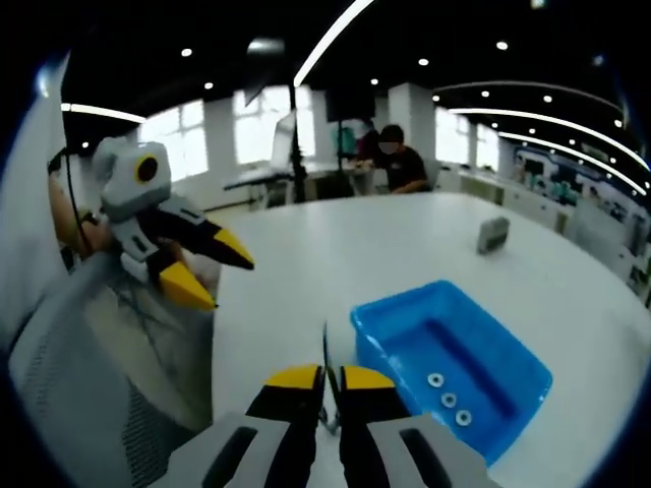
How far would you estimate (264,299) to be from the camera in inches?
11.17

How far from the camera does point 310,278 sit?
0.330 m

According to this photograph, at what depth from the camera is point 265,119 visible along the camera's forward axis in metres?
3.388

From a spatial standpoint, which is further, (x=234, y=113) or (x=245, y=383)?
(x=234, y=113)

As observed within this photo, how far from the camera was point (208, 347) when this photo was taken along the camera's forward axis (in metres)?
0.214

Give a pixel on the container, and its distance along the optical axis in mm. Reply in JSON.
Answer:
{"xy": [452, 361], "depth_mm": 175}

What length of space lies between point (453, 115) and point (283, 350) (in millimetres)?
6084

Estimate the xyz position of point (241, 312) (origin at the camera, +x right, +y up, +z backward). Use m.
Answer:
(-0.114, -0.070, -0.260)

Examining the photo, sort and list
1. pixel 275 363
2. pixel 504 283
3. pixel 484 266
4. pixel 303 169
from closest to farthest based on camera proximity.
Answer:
pixel 275 363 < pixel 504 283 < pixel 484 266 < pixel 303 169

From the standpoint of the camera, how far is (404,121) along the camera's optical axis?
3.070 metres

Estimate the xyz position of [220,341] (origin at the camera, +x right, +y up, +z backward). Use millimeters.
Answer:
(-126, -95, -214)

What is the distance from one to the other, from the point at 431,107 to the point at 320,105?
2172 mm

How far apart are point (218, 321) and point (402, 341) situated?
0.222 m

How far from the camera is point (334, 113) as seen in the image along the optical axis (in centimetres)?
162.6

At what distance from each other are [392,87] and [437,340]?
449.1cm

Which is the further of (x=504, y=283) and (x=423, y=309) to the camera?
(x=504, y=283)

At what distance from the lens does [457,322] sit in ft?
0.634

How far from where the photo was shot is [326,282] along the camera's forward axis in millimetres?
318
